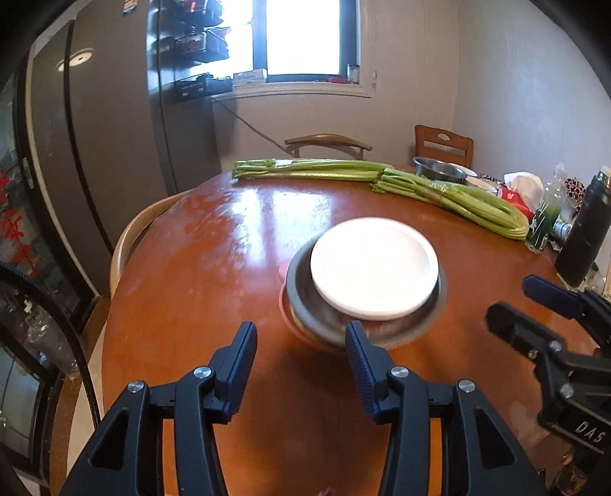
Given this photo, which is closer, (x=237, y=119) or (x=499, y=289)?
(x=499, y=289)

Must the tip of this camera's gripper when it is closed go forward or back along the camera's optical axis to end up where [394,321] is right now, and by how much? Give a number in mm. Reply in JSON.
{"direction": "forward", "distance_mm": 26}

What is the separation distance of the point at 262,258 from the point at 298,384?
0.601 feet

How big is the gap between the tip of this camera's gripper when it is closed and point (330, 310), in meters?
0.05

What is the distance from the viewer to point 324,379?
19.5cm

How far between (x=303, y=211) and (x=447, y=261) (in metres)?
0.27

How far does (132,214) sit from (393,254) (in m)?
1.02

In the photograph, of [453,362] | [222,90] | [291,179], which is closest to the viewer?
[453,362]

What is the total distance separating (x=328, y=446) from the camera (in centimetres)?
14.7

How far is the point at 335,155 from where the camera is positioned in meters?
1.29

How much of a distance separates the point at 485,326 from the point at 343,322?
0.21 metres

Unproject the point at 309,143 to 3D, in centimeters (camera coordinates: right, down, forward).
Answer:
(3.7, -71.6, 123.3)

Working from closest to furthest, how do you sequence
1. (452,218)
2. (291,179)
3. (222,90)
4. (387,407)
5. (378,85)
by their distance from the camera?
(387,407), (452,218), (291,179), (222,90), (378,85)

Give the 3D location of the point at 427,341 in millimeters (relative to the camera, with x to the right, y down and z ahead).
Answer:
(135, 82, 219)

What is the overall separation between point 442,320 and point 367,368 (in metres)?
0.21

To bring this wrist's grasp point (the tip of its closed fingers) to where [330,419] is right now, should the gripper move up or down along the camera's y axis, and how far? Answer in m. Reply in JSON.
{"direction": "down", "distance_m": 0.094}

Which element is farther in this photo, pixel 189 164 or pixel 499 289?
pixel 189 164

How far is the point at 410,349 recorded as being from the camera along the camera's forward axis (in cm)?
21.4

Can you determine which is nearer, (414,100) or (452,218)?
(452,218)

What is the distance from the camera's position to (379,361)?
8.3 centimetres

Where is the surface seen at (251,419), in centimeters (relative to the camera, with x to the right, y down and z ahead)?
(-4.4, 13.0, 16.4)

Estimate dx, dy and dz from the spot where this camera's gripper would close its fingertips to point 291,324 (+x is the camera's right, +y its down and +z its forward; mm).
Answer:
(-10, 21, 88)

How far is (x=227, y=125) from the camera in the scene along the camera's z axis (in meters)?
1.15

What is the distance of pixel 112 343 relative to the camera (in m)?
0.20

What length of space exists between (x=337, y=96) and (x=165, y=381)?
4.730 ft

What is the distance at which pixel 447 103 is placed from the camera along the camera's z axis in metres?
1.03

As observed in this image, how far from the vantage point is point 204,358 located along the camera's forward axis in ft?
0.68
